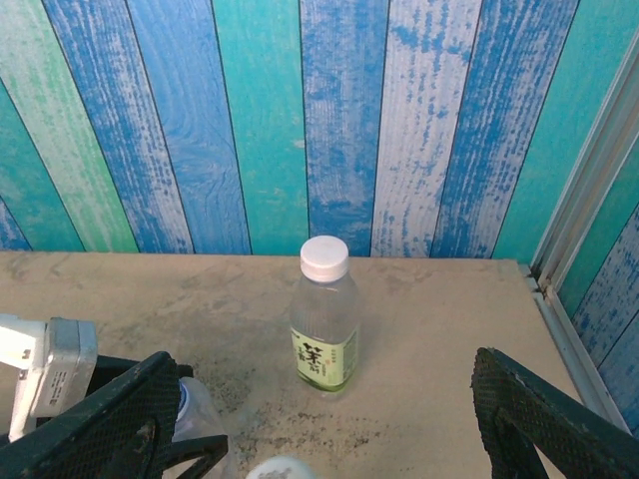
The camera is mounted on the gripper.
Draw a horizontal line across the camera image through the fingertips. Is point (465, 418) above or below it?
below
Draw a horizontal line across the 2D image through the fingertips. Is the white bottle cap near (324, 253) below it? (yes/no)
no
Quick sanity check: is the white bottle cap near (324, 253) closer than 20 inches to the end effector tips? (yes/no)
yes
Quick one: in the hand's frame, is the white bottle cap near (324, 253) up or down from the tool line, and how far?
down: 3.4 inches
